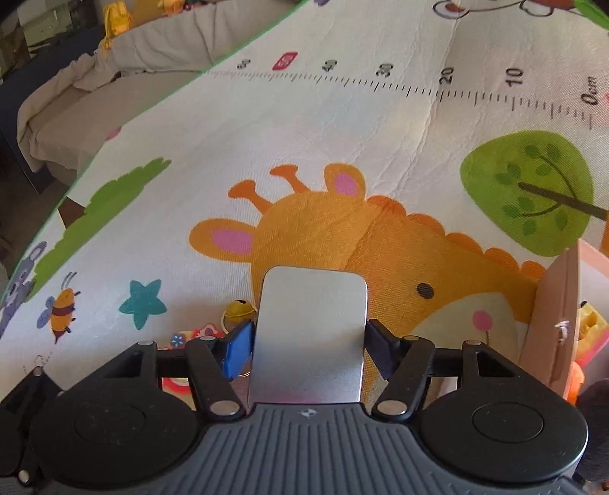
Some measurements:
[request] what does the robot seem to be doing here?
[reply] Picking up or moving a silver case
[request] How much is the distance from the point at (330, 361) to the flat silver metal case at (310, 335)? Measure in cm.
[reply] 1.4
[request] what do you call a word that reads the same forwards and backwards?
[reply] A palindrome
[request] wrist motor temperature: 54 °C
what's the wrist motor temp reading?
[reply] The wrist motor is reading 54 °C.
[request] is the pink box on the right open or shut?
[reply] The pink box is open, with things visible inside.
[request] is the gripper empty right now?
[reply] No, it's holding something
